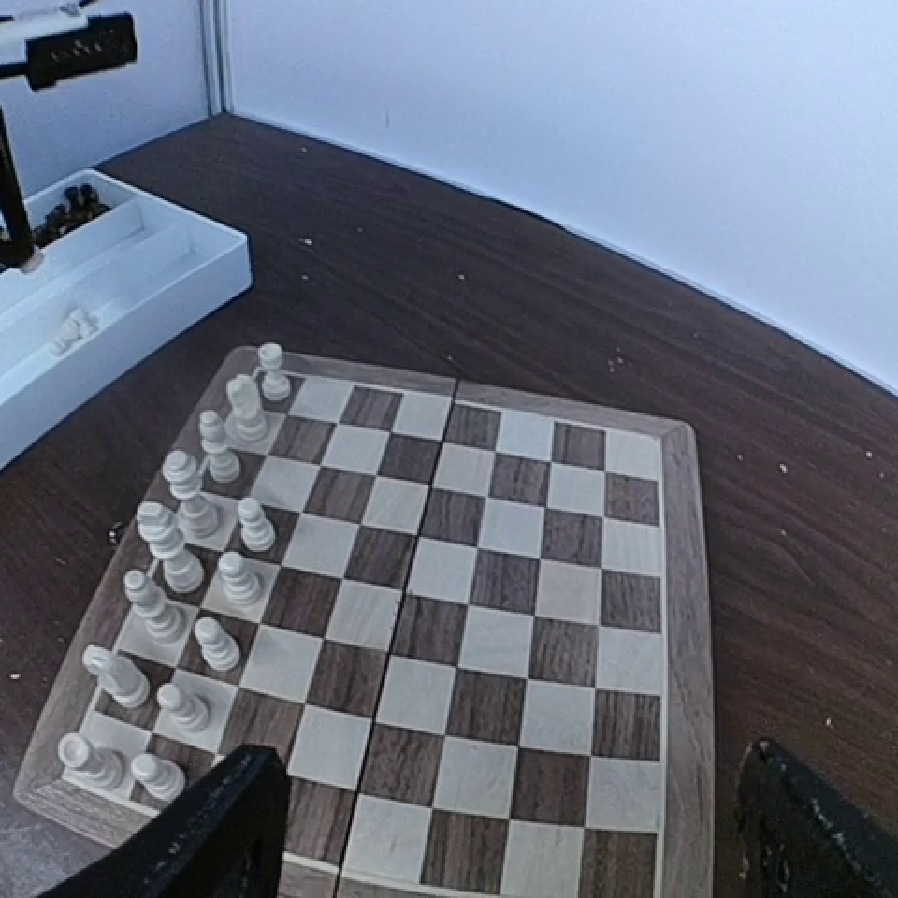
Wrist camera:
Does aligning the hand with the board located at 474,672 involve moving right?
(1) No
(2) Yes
1
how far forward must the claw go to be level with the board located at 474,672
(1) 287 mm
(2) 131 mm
2
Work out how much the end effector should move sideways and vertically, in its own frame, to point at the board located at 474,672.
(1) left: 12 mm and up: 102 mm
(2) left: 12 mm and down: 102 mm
2
